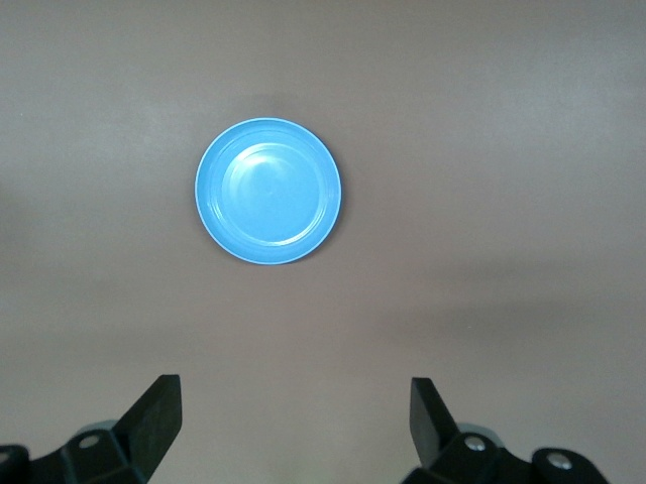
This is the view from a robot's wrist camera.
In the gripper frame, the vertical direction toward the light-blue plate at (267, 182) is up.
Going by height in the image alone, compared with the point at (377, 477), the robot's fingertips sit higher.
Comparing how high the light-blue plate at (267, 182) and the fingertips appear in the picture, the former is higher.
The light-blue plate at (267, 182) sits 42 cm from the gripper's fingertips.
